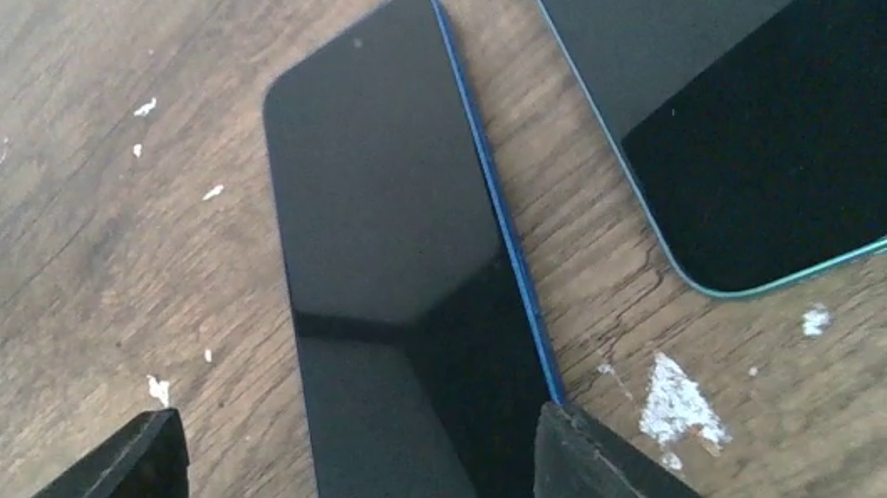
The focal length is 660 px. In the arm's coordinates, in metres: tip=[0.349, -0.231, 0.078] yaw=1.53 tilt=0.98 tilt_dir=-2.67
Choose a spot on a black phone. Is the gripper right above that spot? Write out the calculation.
Black phone: at (426, 363)
Where the gripper would land: (532, 452)
Gap right in the picture ≈ -0.026 m
Gap up in the picture ≈ 0.022 m
Picture right, in the arm's axes = (cos(yaw), sin(yaw)) = (cos(1.53), sin(1.53)) = (0.041, 0.999)
Picture up, in the arm's axes = (-sin(yaw), cos(yaw)) = (-0.999, 0.041)
Move = gap right × picture right + gap up × picture up = -0.026 × (0.041, 0.999) + 0.022 × (-0.999, 0.041) = (-0.023, -0.025) m
Target = tip + move = (0.349, -0.231) + (-0.023, -0.025) = (0.326, -0.256) m
Distance to move = √((-0.023)² + (-0.025)²) = 0.034 m
Lined up (within 0.02 m)? 0.034 ≥ 0.02, so no
